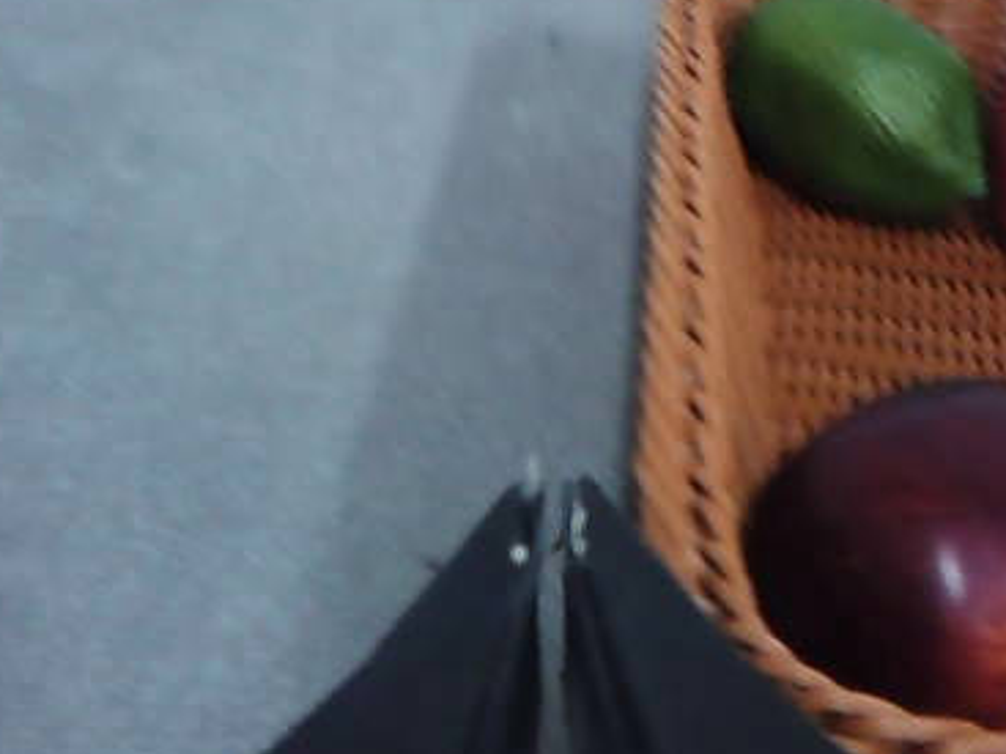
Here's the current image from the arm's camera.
1. In 'the apple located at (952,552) is ___ the camera than the green avocado-like fruit located at (853,105)', which phrase, farther from or closer to, would make the sentence wrong?
farther from
2. Flicking between left and right images of a stereo camera here, which would appear to jump less: the apple or the green avocado-like fruit located at (853,105)?
the green avocado-like fruit
3. If the green avocado-like fruit located at (853,105) were pushed sideways toward the image's nearest edge, would it go right or left?
right
4. Sweeping upward from the bottom border of the picture, would the apple be reached after the green avocado-like fruit located at (853,105)?
no
5. Treating the image as a 2D array with row 0 at the bottom, is the green avocado-like fruit located at (853,105) in a lower-numbered row than the apple?
no
